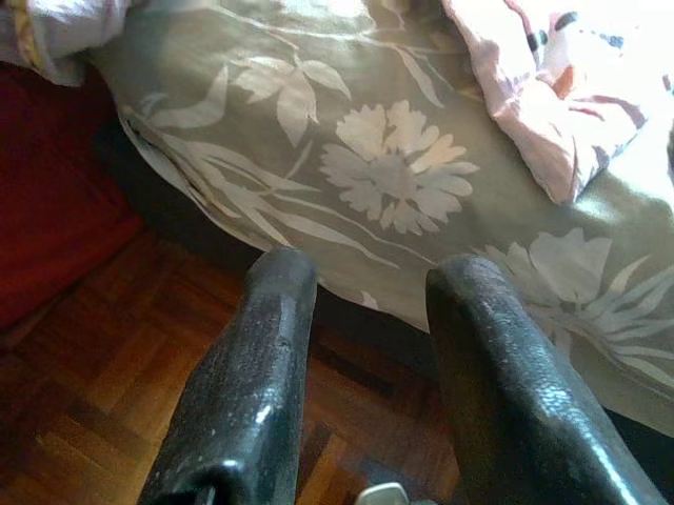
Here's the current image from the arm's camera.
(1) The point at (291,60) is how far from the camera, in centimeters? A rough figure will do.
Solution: About 30 cm.
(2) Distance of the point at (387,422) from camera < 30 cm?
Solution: No
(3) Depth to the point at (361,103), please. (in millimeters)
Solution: It's about 291 mm away.
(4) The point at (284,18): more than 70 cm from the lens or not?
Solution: No
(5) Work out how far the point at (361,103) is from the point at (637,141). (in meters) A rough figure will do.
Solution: Around 0.18 m, point to point.
